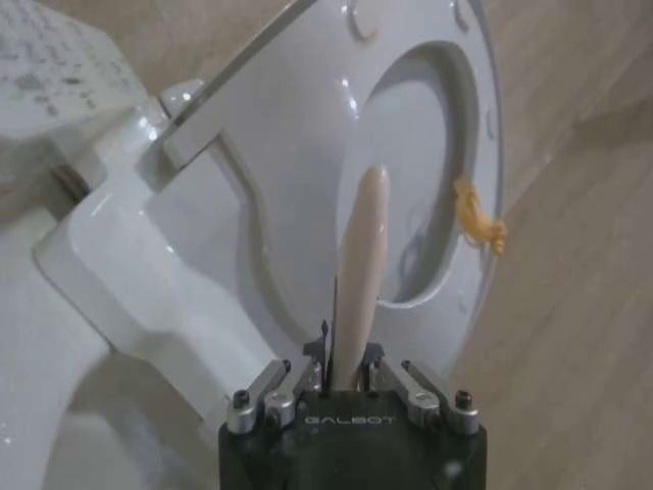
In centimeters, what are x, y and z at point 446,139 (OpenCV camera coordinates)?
(17.5, -12.1, 48.5)

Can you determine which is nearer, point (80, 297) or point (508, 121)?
point (80, 297)

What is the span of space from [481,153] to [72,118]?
1.540 feet

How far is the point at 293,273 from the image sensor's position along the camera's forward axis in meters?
0.35

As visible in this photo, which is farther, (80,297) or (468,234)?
(468,234)

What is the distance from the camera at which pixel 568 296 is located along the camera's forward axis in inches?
27.99

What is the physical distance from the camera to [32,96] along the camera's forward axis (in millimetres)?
167

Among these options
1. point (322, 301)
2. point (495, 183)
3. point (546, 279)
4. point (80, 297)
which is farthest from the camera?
point (546, 279)

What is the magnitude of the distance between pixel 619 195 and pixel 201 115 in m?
0.97

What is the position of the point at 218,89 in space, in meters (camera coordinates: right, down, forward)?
(-0.094, -0.103, 0.283)

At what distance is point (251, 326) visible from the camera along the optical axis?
0.35 metres

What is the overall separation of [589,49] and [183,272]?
49.05 inches

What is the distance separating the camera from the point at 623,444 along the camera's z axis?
517 mm

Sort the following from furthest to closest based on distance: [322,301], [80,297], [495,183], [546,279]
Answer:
1. [546,279]
2. [495,183]
3. [322,301]
4. [80,297]

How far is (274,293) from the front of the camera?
359 mm

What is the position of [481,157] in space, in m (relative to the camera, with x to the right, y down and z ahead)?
(0.222, -0.099, 0.475)

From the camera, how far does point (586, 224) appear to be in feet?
2.62

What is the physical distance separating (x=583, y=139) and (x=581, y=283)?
0.46 meters

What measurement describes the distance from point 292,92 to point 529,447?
610 millimetres

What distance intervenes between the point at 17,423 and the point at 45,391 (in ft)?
0.07

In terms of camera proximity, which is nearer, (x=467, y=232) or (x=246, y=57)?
(x=246, y=57)

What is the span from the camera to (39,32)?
0.22 meters

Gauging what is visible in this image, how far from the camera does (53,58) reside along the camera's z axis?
0.706ft
